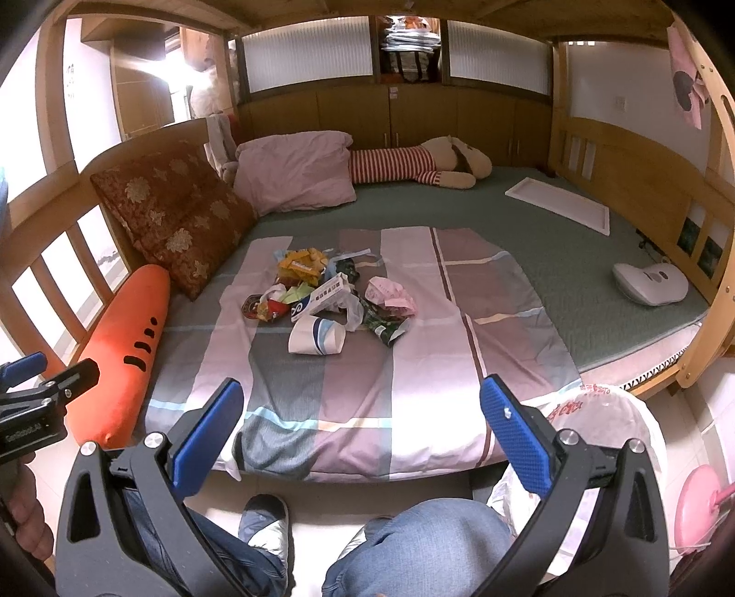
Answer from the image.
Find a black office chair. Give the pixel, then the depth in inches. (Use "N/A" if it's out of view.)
N/A
